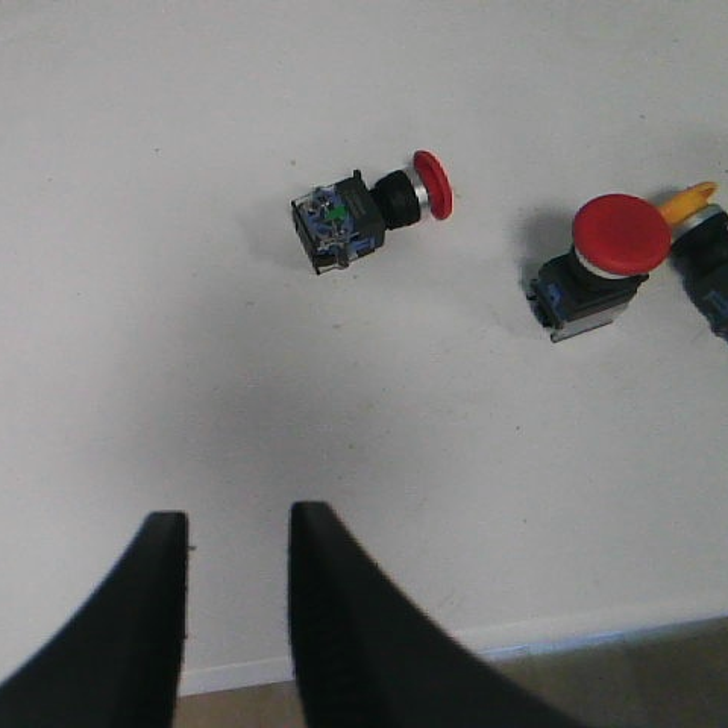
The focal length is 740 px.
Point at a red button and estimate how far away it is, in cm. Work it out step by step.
Pixel: (621, 234)
Opposite edges: (574, 235), (669, 235)
Span in pixels = 669 − 574 = 95 px
Physical span ≈ 3.6 cm
Distance = focal length × physical span ÷ span in pixels = 740 × 3.6 ÷ 95 = 28.0 cm
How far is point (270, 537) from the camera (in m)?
0.334
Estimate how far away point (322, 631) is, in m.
0.091
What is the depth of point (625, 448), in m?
0.339
